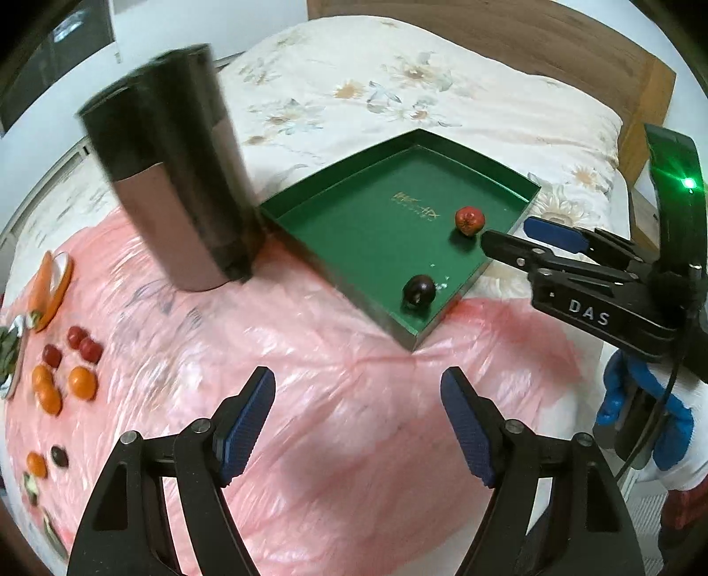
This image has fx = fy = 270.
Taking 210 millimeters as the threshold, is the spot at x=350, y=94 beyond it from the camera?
Yes
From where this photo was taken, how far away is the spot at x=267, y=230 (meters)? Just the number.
0.291
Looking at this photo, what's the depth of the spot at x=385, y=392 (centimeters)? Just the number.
18.0
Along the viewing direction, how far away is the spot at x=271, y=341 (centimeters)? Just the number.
21.6
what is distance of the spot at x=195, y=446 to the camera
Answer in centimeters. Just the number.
6.1
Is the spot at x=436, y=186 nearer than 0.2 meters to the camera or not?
No
